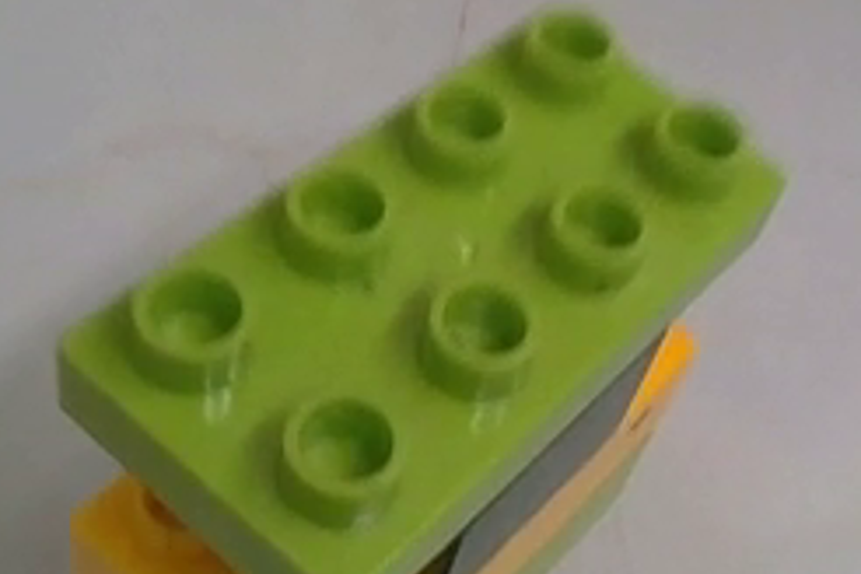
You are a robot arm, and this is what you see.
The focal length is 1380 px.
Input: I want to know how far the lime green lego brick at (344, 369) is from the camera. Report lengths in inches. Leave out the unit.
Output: 4.4
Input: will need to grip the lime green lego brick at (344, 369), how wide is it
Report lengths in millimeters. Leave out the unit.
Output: 30
